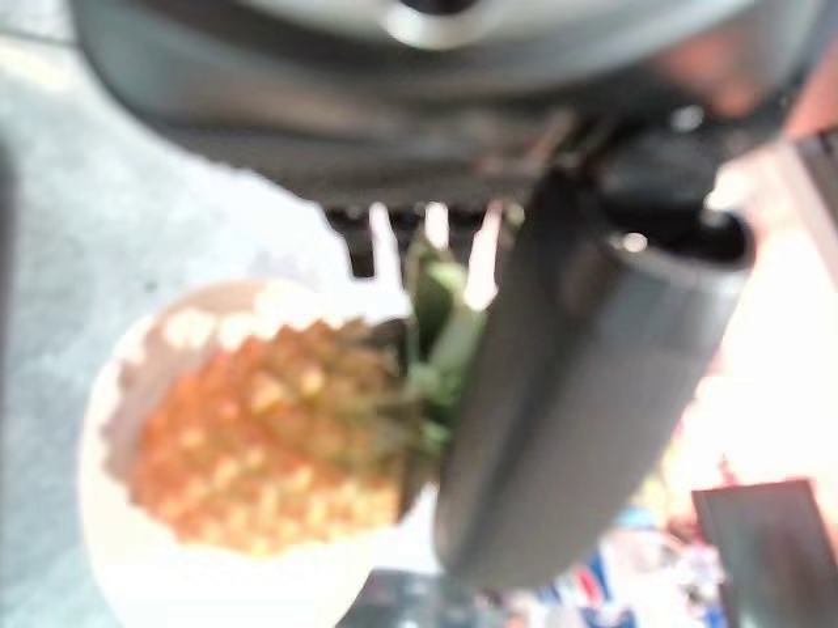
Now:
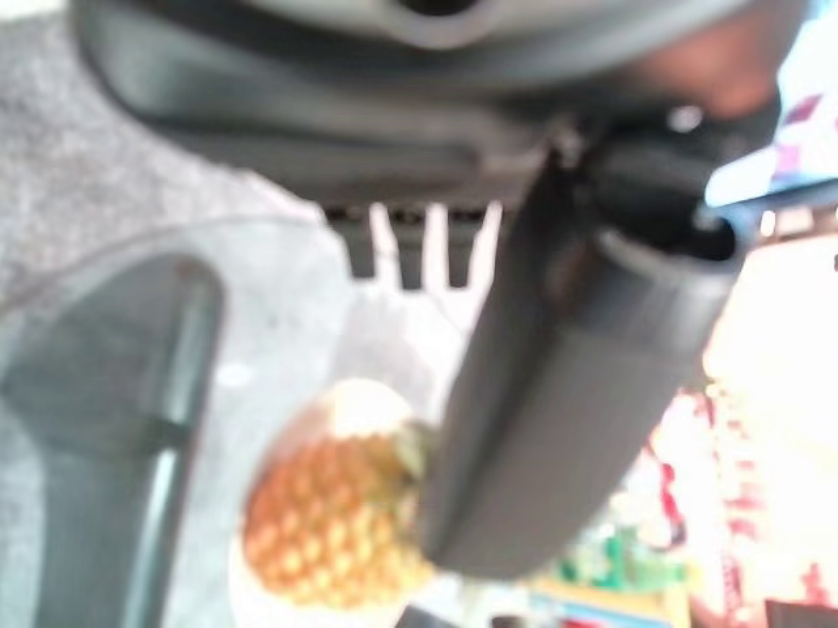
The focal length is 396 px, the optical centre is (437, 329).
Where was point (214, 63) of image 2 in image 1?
on the gripper
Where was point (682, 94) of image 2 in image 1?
on the gripper
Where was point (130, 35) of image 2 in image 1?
on the gripper
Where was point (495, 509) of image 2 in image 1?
moved
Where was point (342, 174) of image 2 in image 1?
on the gripper
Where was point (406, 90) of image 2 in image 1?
on the gripper
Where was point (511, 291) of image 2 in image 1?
on the gripper
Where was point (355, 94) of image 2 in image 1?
on the gripper
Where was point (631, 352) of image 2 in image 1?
on the gripper
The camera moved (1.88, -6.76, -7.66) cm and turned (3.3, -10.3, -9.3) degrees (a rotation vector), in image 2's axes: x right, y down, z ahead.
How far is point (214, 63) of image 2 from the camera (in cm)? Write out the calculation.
In image 1: it moves with the camera, so can't triangulate
Estimated depth ≈ 4.1 cm
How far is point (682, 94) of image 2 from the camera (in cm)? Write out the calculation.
In image 1: it moves with the camera, so can't triangulate
Estimated depth ≈ 4.4 cm
